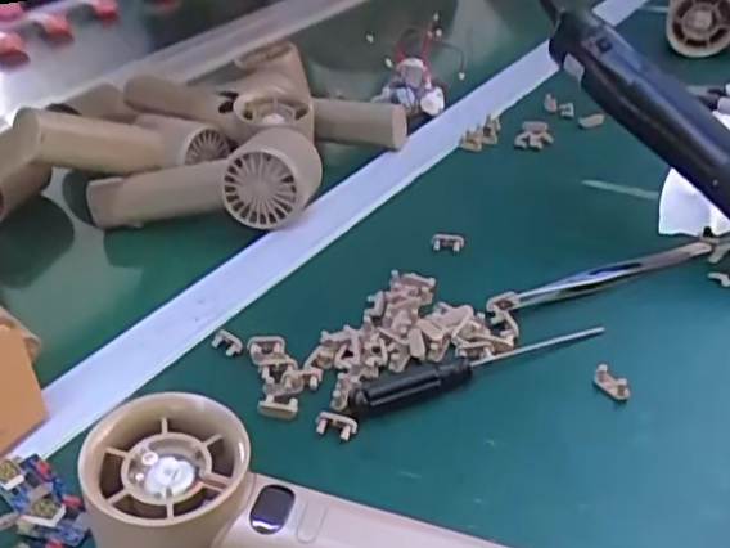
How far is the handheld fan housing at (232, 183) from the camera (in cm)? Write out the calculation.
Edge pixels: (95, 225), (319, 158)
Actual span across the view ≈ 16.1 cm
Apparent span = √((319 - 95)² + (225 - 158)²) = 234 px
Focal length ≈ 780 px
Distance from the camera = focal length · actual span / apparent span = 780 · 16.1 / 234 = 53.7 cm
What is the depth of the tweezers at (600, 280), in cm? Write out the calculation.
Edge pixels: (511, 305), (711, 244)
Actual span across the view ≈ 11.8 cm
Apparent span = √((711 - 511)² + (305 - 244)²) = 209 px
Distance from the camera = focal length · actual span / apparent span = 780 · 11.8 / 209 = 44.0 cm
